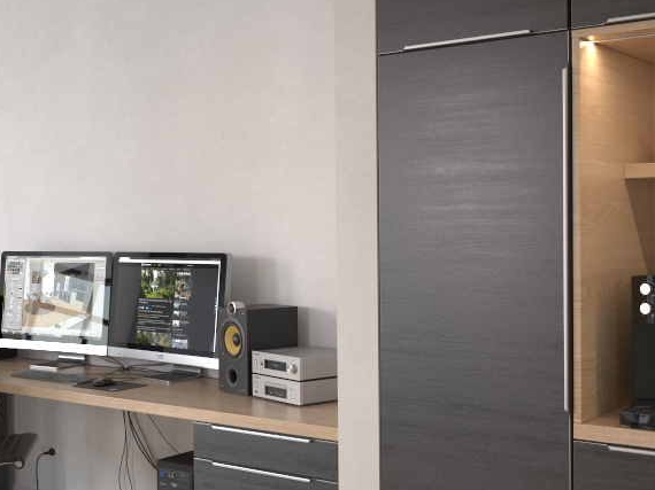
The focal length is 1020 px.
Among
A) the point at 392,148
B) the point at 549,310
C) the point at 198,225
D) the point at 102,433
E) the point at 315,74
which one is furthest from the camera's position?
the point at 102,433

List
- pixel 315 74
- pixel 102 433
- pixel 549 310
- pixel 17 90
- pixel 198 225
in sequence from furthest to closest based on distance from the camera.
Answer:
1. pixel 17 90
2. pixel 102 433
3. pixel 198 225
4. pixel 315 74
5. pixel 549 310

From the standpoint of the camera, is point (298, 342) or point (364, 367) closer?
point (364, 367)

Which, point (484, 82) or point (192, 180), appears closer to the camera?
point (484, 82)

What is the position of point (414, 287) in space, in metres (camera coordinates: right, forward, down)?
(0.26, 3.03, 0.13)

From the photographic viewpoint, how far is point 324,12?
3.93 meters

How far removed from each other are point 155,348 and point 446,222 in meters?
1.75

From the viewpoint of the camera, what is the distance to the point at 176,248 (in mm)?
4400

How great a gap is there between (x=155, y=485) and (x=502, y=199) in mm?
2385

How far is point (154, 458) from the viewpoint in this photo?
450cm

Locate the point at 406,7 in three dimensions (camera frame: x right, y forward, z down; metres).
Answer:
(0.23, 3.03, -0.70)

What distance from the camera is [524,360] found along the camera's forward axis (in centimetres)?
284

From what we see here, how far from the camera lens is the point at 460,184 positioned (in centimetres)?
294

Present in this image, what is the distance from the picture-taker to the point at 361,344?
3.14 m

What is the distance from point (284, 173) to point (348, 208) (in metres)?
0.94

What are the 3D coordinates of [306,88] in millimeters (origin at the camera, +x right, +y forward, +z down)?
(-84, 3984, -610)

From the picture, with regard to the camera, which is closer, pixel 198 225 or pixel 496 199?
pixel 496 199

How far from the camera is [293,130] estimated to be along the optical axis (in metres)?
4.02

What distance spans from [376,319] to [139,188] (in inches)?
70.5

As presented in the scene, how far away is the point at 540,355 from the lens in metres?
2.81

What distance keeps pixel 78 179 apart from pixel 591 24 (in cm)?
278

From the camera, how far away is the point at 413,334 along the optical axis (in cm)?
304

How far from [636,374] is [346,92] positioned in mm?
1182
